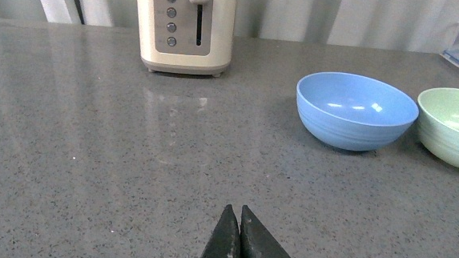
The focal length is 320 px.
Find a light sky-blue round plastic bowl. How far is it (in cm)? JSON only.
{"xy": [356, 109], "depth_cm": 41.9}
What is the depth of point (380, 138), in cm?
32.9
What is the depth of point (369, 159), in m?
0.364
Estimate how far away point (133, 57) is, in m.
0.602
